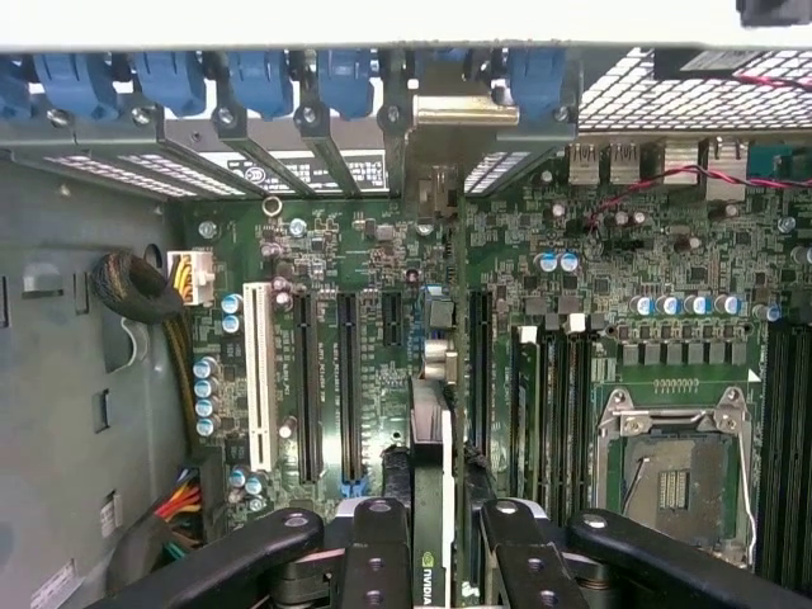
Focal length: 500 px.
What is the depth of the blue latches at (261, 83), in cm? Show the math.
Real span ≈ 1.3 cm
Endpoints: (232, 88), (289, 79)
Span in the image = √((289 - 232)² + (88 - 79)²) = 58 px
Depth = focal length × real span / span in the image = 500 × 1.3 / 58 = 11.2 cm
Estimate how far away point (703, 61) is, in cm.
9.4
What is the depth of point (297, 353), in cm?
23.3
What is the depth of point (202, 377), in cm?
22.8
